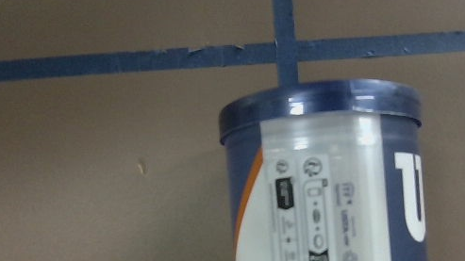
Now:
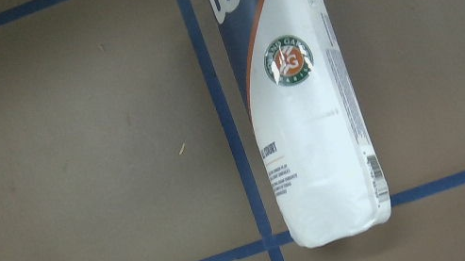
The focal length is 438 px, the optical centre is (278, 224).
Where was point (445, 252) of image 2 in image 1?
out of view
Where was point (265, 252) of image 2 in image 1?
out of view
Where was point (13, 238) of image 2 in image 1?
out of view
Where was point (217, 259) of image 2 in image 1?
out of view
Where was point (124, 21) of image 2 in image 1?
[186, 150]
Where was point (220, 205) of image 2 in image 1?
out of view
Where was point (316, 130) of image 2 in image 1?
out of view
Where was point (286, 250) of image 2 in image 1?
out of view
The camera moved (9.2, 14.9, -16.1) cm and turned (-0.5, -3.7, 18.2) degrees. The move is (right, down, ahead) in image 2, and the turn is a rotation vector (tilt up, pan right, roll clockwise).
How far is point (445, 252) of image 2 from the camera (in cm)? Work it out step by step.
In image 1: out of view, so can't triangulate
Depth by eye ≈ 36.3 cm
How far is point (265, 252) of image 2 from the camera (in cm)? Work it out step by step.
In image 1: out of view, so can't triangulate
Depth by eye ≈ 37.1 cm
